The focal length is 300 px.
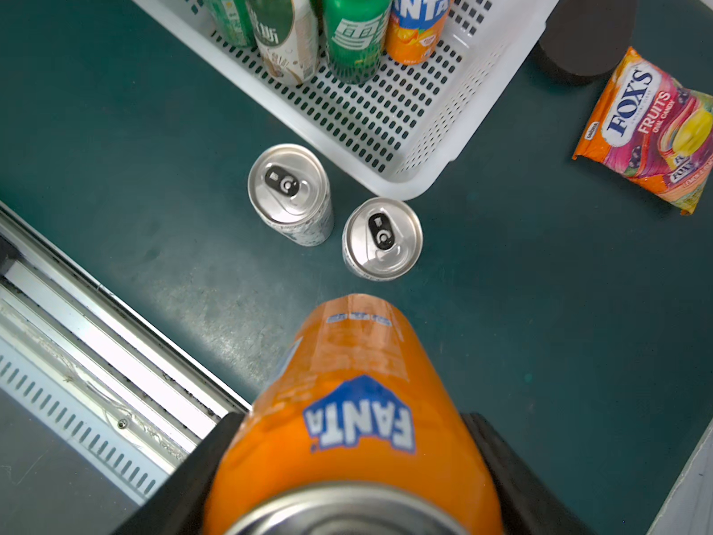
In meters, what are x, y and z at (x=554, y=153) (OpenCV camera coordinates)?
(0.245, -0.133, 0.381)

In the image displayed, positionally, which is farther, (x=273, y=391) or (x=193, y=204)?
(x=193, y=204)

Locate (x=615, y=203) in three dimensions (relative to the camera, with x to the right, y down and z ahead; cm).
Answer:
(32.1, -7.5, 38.4)

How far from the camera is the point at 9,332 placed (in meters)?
0.321

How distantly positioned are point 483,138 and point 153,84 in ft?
1.332

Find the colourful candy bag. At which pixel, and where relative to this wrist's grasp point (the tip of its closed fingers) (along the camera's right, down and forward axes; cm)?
(658,134), offset (35.1, -19.2, 26.0)

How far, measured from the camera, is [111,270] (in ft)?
1.102

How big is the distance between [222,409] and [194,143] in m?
0.293

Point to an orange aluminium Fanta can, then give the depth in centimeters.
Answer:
[348, 370], 7.2 centimeters

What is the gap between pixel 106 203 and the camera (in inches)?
13.31

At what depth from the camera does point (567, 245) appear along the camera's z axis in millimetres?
378

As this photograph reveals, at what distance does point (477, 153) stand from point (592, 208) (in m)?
0.157

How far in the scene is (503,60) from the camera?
10.47 inches

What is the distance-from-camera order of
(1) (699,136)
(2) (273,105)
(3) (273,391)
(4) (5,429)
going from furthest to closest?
(1) (699,136), (4) (5,429), (2) (273,105), (3) (273,391)

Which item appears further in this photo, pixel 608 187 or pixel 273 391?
pixel 608 187

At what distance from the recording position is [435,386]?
85 millimetres

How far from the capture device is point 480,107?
0.862ft

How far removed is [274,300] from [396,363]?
0.290 m

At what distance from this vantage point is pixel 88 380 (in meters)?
0.323
